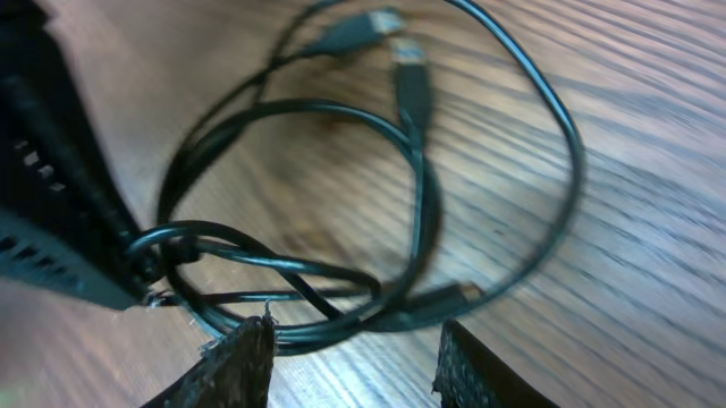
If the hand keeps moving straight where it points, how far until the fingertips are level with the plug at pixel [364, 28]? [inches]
Still 5.0 in.
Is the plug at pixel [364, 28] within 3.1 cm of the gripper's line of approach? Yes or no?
No
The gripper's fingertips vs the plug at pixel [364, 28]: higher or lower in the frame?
The gripper's fingertips are lower in the frame.
